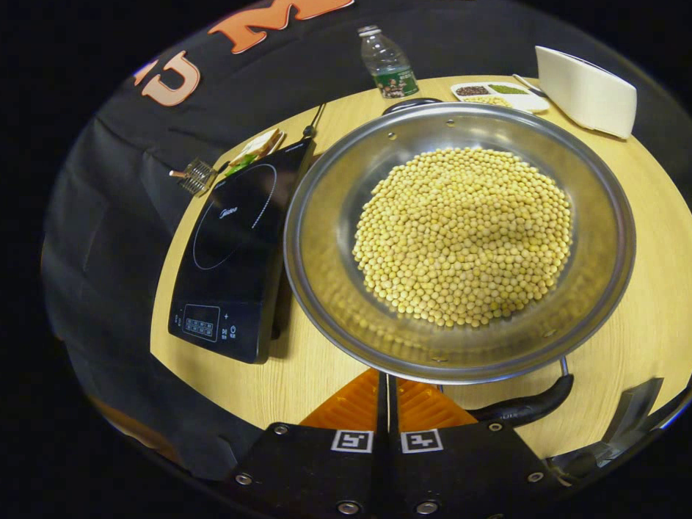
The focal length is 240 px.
please estimate depth for the induction cooktop at x=229, y=253
No need to be exact.

11 inches

How do the spot at x=381, y=294 and the spot at x=194, y=239 compare, which is closer to the camera?

The spot at x=381, y=294

how far away is the spot at x=254, y=229 from the camera in this shot
No need to be exact.

10 inches

